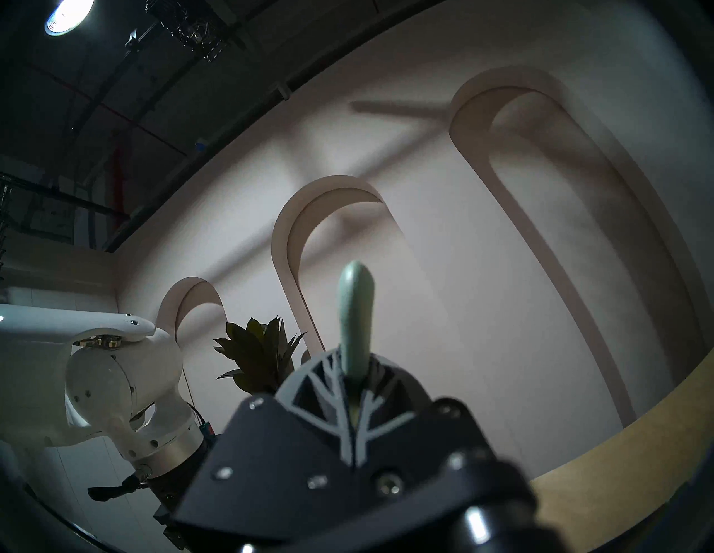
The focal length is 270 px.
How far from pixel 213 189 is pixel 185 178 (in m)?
0.44

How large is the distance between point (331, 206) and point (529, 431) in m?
1.73

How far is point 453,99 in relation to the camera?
4.925 ft

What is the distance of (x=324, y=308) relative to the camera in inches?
70.21

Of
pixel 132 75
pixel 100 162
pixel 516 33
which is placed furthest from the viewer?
pixel 100 162

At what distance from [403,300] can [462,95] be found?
52.62 inches

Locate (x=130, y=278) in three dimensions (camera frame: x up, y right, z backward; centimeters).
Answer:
(-1.7, -208.3, -228.3)

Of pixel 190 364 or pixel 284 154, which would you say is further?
pixel 190 364

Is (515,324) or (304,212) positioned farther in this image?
(304,212)

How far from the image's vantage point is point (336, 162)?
169.8 centimetres

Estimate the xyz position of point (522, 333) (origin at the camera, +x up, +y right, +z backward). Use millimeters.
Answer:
(-266, 796, -1211)

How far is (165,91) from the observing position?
2.19 meters

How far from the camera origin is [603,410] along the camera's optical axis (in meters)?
1.02

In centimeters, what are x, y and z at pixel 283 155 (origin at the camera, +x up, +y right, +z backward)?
(85.6, -49.1, -185.3)

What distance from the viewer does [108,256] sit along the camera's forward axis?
7.702 feet

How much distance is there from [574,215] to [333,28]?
2267 mm

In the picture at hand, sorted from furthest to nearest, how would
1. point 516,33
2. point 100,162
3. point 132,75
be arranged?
1. point 100,162
2. point 132,75
3. point 516,33

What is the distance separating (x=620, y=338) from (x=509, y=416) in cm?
73.9

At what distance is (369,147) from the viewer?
1634mm

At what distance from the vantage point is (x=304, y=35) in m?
2.03

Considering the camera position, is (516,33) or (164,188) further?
(164,188)

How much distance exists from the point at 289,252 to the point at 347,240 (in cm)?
45.1

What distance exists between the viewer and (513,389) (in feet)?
3.90
